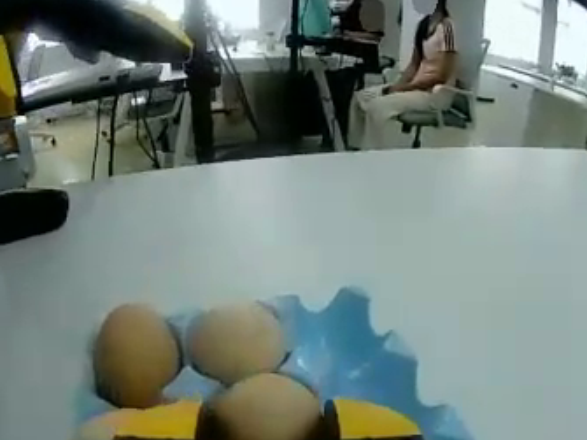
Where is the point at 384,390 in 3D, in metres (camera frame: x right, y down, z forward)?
(0.040, 0.073, 0.144)

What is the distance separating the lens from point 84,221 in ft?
0.988

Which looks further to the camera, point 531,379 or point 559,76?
point 559,76

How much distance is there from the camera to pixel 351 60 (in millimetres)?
1915

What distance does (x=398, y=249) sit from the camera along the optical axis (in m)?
0.283

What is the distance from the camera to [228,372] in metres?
0.132

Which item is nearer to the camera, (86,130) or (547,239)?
(547,239)

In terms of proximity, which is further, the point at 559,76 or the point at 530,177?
the point at 559,76

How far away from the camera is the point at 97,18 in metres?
0.147

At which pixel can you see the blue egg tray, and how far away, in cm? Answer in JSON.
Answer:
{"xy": [403, 402], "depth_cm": 13.6}

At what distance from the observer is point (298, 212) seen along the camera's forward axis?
1.073 ft

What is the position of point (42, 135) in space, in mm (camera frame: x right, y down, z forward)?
(-2447, -849, 2949)

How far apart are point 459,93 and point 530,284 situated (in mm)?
1824

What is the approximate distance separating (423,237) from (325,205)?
95 mm

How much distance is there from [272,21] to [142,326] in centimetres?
436.7

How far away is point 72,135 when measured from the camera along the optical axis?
302.5cm

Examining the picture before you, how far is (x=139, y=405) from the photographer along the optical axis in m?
0.125

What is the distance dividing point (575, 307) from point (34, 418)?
36.5cm
